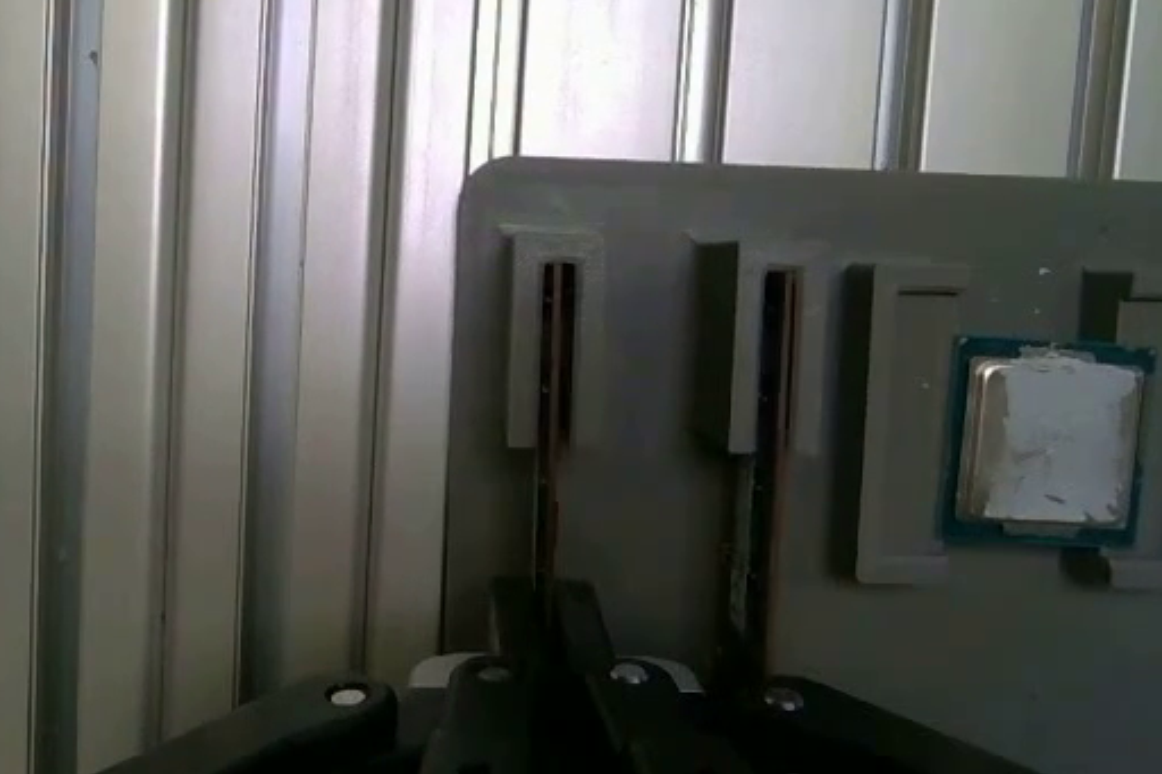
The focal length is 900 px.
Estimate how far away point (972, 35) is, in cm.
17.1
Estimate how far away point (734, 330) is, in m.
0.145
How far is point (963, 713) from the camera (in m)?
0.171
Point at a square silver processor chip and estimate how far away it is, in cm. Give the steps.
Position in the image: (1049, 443)
Endpoints: (1041, 528), (1058, 352)
Apparent span = √((1058 - 1041)² + (528 - 352)²) = 177 px
Physical span ≈ 3.1 cm
Distance from the camera = focal length × physical span / apparent span = 900 × 3.1 / 177 = 15.8 cm
